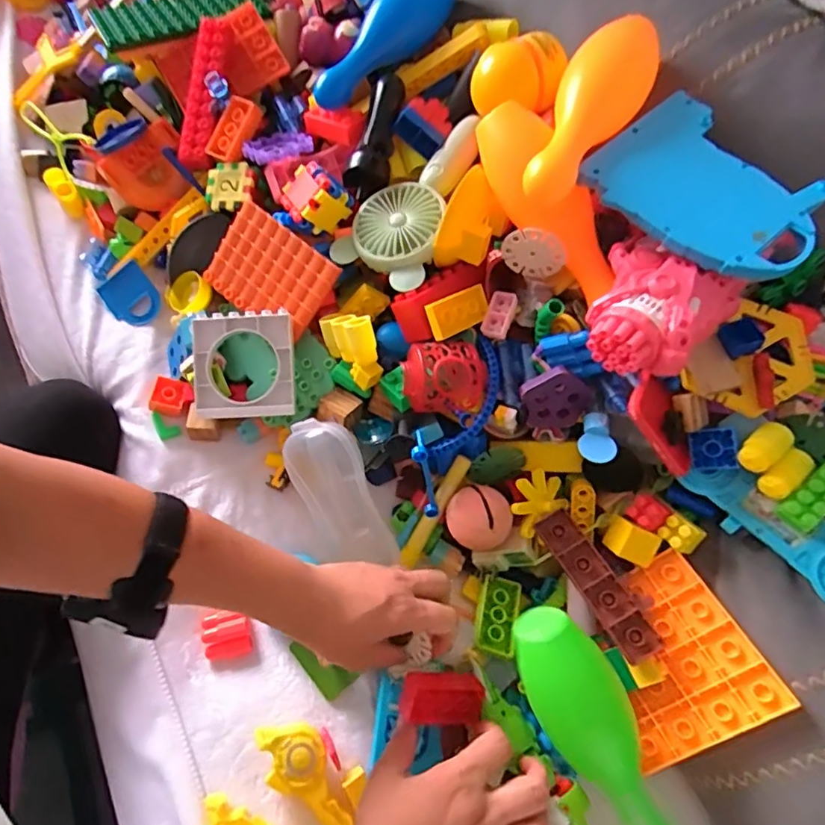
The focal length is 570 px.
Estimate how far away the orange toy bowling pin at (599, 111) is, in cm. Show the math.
Opposite edges: (640, 14), (544, 207)
Actual span ≈ 16.8 cm
Span in pixels = √((640 − 544)² + (207 − 14)²) = 216 px
Distance = focal length × actual span / span in pixels = 570 × 16.8 / 216 = 44.3 cm
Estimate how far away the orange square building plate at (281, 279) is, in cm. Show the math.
Opposite edges: (229, 226), (331, 303)
Actual span ≈ 12.4 cm
Span in pixels = √((331 − 229)² + (303 − 226)²) = 128 px
Distance = focal length × actual span / span in pixels = 570 × 12.4 / 128 = 55.2 cm
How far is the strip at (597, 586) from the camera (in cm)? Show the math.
Opposite edges: (551, 514), (648, 658)
Actual span ≈ 14.5 cm
Span in pixels = √((648 − 551)² + (658 − 514)²) = 174 px
Distance = focal length × actual span / span in pixels = 570 × 14.5 / 174 = 47.5 cm
